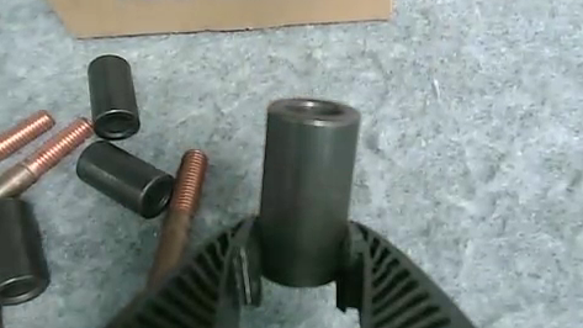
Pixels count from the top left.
Check the length of the black sleeve. Measure in metres. Round it.
=> 0.04
open gripper how much for the black sleeve? Measure in metres. Round it.
=> 0.02
